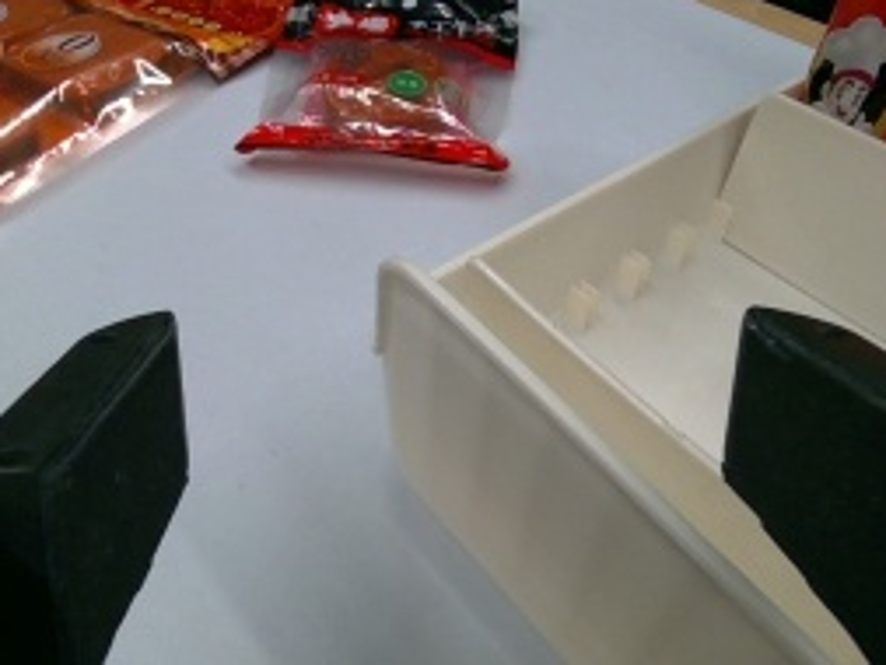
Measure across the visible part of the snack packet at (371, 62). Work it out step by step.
Real size ≈ 10.8 cm
Edge pixels: (286, 54), (509, 75)
Size in pixels = √((509 - 286)² + (75 - 54)²) = 224 px
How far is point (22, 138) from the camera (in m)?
0.310
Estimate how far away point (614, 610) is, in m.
0.136
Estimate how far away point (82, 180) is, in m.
0.312
